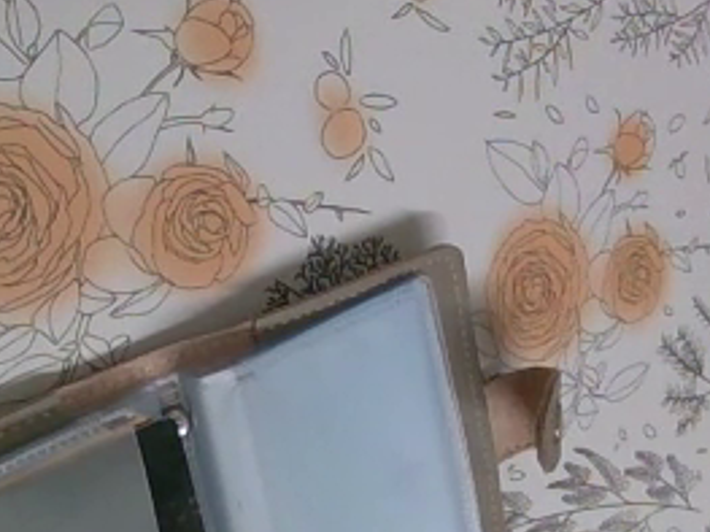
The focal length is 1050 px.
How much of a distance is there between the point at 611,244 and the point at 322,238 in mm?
103

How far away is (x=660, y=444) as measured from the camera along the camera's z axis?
1.066ft

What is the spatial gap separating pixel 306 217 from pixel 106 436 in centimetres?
6.7

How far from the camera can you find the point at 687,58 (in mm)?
317

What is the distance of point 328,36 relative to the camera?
0.772 feet

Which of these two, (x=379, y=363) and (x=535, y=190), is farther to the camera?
(x=535, y=190)

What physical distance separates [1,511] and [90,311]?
41 mm

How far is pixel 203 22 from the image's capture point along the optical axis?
215mm

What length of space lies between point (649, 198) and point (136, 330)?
16.7 cm

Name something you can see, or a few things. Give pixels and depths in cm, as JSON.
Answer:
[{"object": "light blue credit card", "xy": [355, 509], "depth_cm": 23.8}]

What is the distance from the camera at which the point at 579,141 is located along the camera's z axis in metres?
0.290

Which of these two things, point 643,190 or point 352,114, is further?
point 643,190

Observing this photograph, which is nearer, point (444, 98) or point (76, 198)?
point (76, 198)

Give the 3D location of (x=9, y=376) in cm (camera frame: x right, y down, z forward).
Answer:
(-6.5, 2.1, 19.8)

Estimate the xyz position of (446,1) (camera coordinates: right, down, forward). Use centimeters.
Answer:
(2.2, -6.5, 25.5)

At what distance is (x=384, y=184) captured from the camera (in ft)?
0.818

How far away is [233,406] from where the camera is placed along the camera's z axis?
0.216 m

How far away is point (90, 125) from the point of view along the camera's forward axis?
20.3 centimetres
